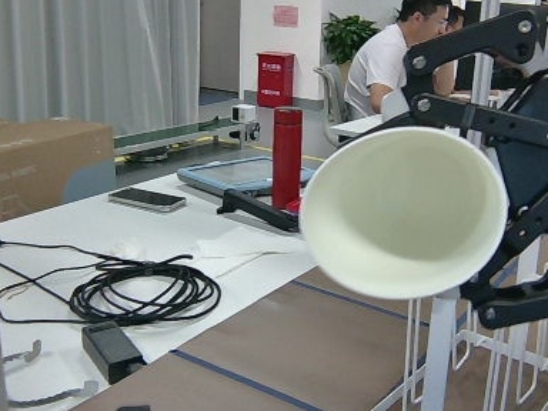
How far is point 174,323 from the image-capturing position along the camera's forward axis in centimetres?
96.9

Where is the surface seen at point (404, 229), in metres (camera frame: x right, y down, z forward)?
(0.061, 0.011, 0.309)

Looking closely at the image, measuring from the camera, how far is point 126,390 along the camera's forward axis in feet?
2.247

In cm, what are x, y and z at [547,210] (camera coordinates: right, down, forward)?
(12.8, 0.2, 30.3)

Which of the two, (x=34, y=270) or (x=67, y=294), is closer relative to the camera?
(x=67, y=294)

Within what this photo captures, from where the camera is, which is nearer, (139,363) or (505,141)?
(505,141)

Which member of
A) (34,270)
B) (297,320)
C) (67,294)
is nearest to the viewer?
(297,320)

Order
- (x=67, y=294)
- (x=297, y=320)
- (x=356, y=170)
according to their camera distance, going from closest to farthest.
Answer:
(x=356, y=170), (x=297, y=320), (x=67, y=294)

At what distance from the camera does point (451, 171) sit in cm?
29.0

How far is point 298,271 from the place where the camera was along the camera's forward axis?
1149 mm

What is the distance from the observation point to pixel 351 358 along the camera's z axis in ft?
2.469

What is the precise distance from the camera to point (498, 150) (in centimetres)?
30.8

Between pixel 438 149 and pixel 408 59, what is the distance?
50 millimetres

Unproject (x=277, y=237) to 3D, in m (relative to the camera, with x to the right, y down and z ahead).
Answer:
(0.007, 0.062, 1.296)

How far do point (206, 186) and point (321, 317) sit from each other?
75.0 cm

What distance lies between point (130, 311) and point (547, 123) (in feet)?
2.565

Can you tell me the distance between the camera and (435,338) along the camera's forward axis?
1.817 ft

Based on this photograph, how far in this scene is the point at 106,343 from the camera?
860 mm

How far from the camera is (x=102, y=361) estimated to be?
0.834 m

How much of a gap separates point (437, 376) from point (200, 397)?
0.245m

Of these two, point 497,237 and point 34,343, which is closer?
point 497,237

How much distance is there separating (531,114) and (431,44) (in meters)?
0.057

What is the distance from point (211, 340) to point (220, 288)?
29.5 centimetres
